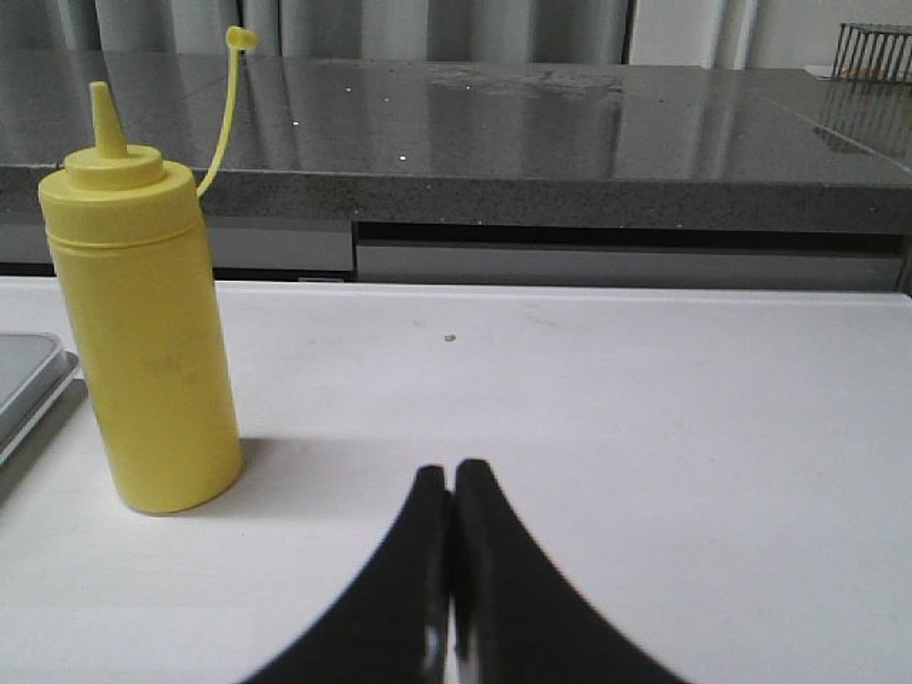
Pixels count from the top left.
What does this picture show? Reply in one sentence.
A yellow squeeze bottle stands on a white tabletop in front of a dark, glossy stone-like counter, with dark gripper fingers reaching in from the bottom edge.
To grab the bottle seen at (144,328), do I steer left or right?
left
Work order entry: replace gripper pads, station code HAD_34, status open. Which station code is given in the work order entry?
HAD_34
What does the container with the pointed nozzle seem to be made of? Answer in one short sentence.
It seems to be made of plastic.
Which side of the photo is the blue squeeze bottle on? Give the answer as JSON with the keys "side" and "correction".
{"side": "left", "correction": "The squeeze bottle is yellow, not blue."}
